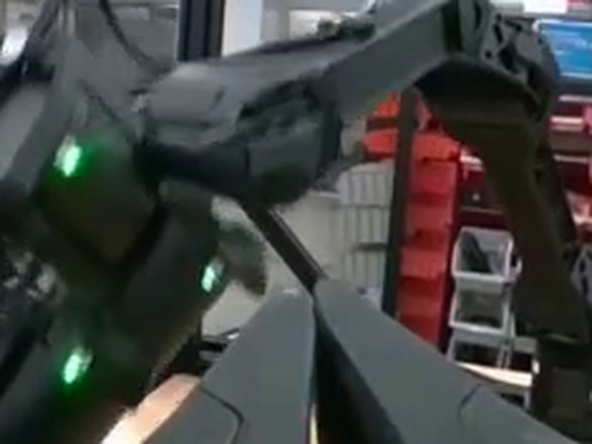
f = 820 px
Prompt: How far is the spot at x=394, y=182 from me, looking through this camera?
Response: 266 cm

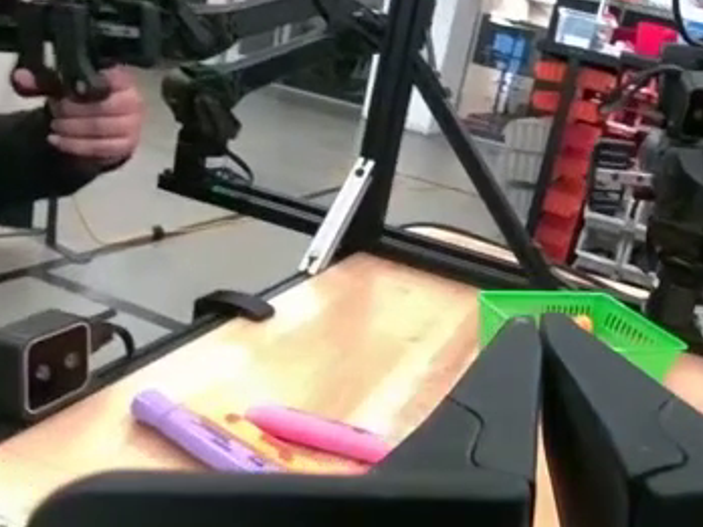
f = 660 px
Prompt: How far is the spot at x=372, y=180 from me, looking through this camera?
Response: 74 cm

